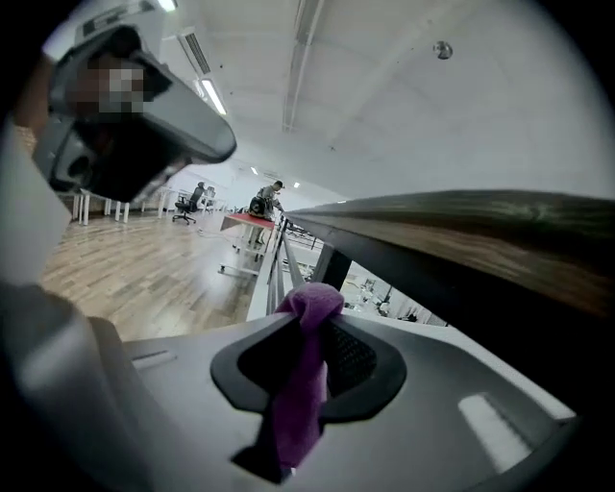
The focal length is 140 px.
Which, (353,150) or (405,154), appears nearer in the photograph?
(405,154)

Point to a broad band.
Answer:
[480,230]

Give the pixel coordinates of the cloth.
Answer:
[307,384]

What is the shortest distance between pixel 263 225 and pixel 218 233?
8.104 ft

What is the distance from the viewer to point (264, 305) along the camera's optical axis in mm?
1250

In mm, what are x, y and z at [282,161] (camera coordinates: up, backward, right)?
(2391, -3901, -844)

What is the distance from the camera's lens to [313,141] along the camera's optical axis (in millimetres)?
3663

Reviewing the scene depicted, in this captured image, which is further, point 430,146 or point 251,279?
point 430,146

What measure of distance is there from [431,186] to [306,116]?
4.13m

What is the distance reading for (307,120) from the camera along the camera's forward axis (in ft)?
9.89

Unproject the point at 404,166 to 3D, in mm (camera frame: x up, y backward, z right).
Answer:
(2157, -3407, 2624)

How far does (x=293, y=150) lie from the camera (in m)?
3.76

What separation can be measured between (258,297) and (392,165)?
4614 mm

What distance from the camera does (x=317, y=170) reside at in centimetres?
407.8

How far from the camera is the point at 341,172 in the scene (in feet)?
13.54

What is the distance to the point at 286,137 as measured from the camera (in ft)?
11.71

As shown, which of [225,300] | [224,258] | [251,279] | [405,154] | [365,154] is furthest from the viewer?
[365,154]

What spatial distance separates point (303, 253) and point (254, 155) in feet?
11.00

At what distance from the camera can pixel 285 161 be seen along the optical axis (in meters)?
3.90
